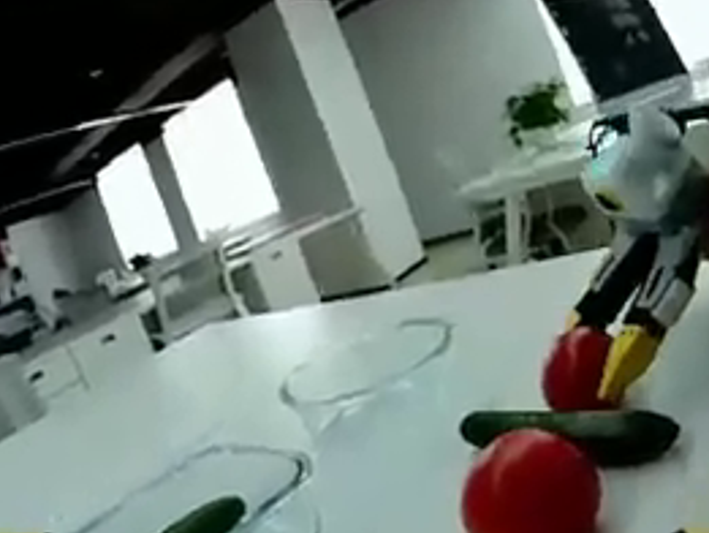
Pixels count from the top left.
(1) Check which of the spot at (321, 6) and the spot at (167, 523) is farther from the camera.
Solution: the spot at (321, 6)
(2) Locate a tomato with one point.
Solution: (531, 496)
